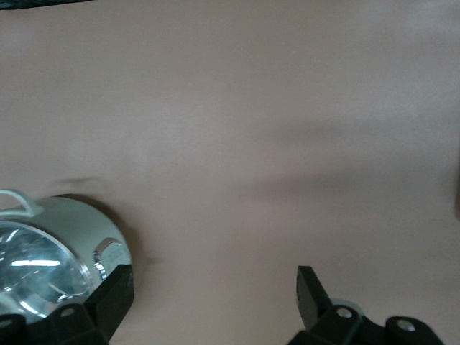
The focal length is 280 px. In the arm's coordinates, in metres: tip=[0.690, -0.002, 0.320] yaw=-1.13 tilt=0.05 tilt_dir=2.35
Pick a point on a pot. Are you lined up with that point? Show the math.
Pot: at (43, 251)
Where the gripper would land: (235, 191)
Offset right in the picture ≈ -0.320 m
Offset up in the picture ≈ -0.091 m
Picture right, in the arm's axes = (cos(yaw), sin(yaw)) = (cos(-1.13), sin(-1.13)) = (0.427, -0.904)
Picture up, in the arm's axes = (-sin(yaw), cos(yaw)) = (0.904, 0.427)
Move = offset right × picture right + offset up × picture up = -0.320 × (0.427, -0.904) + (-0.091) × (0.904, 0.427) = (-0.219, 0.250) m
Target = tip + move = (0.690, -0.002) + (-0.219, 0.250) = (0.471, 0.248) m
Distance to move = √((-0.219)² + 0.250²) = 0.332 m
Lined up (within 0.02 m)? 0.332 ≥ 0.02, so no
